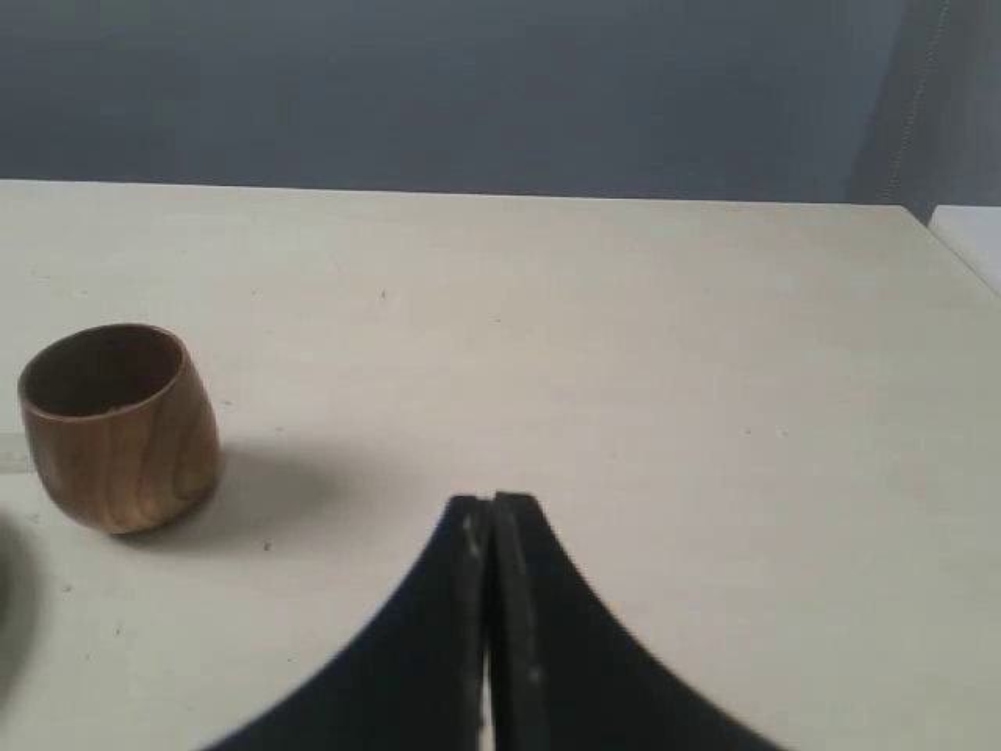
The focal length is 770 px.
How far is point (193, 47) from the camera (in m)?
0.84
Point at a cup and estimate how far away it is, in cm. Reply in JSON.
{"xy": [82, 426], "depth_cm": 30.4}
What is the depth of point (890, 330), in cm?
52.1
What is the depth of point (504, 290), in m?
0.55
